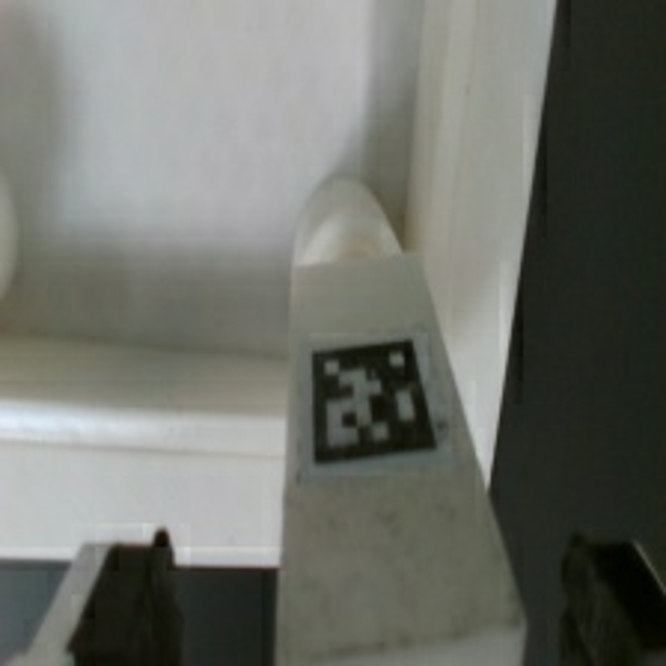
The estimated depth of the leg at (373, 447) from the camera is 7.7 centimetres.
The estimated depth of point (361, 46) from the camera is 14.2 centimetres.
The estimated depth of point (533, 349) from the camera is 16.8 centimetres.
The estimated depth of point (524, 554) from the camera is 18.5 centimetres.
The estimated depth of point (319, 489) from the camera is 7.3 centimetres.
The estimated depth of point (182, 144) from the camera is 14.2 centimetres.
